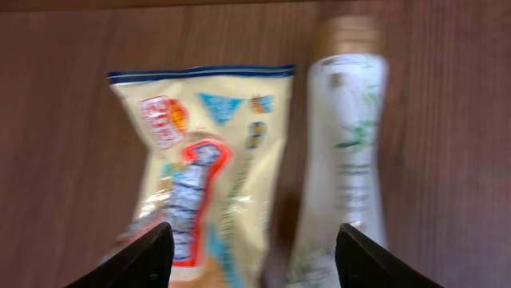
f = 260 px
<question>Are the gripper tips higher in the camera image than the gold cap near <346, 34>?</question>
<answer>no</answer>
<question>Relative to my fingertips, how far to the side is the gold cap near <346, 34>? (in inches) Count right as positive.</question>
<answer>+2.3</answer>
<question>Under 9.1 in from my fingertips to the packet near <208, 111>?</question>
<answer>yes</answer>
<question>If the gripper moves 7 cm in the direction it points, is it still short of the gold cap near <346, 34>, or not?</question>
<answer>yes</answer>
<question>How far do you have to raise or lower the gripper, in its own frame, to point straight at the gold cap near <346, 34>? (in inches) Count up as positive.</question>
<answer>+2.6</answer>
